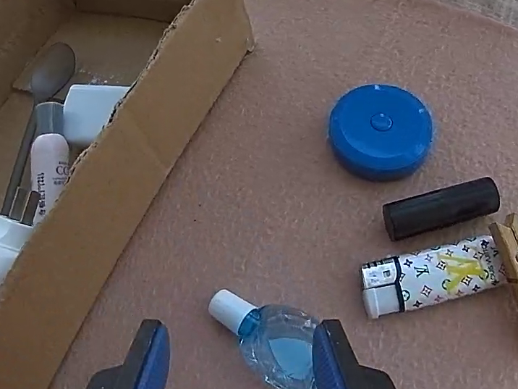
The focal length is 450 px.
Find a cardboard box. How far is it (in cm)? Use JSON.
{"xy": [150, 15], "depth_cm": 27.2}
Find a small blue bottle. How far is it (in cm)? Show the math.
Pixel: (275, 335)
Opposite edges: (255, 372), (274, 304)
Apparent size = √((274 - 255)² + (372 - 304)²) = 71 px
Physical size ≈ 2.8 cm
Depth = focal length × physical size / apparent size = 450 × 2.8 / 71 = 17.7 cm
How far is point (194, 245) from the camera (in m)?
0.207
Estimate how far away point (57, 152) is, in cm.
20.6
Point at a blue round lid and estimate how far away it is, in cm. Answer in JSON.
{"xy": [380, 127], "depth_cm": 19.6}
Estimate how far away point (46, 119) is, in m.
0.209
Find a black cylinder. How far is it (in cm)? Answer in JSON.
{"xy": [444, 208], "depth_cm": 17.3}
